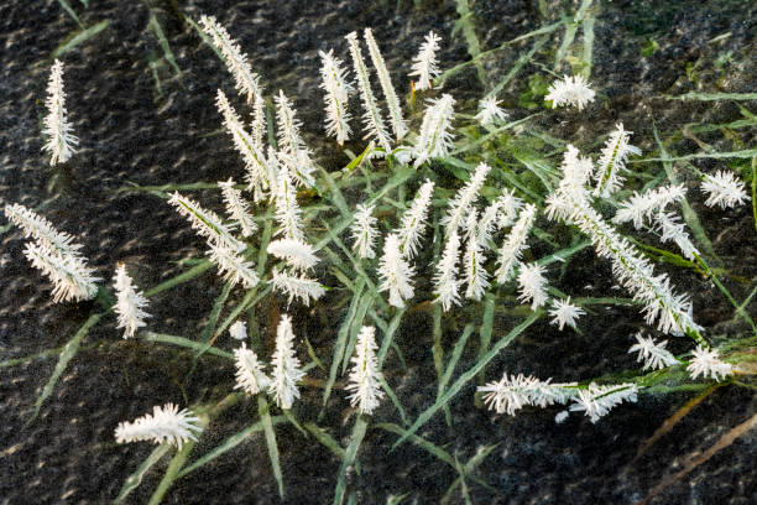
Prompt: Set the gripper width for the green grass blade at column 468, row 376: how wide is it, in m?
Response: 0.003 metres.

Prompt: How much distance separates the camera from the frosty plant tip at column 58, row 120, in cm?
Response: 47.6 centimetres.

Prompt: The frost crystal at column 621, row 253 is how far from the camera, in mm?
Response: 407 millimetres.

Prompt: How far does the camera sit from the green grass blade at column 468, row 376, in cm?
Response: 42.4 centimetres.

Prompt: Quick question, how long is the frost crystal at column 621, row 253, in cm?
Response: 7.5 centimetres.

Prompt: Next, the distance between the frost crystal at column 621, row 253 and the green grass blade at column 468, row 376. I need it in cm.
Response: 7.4 centimetres.

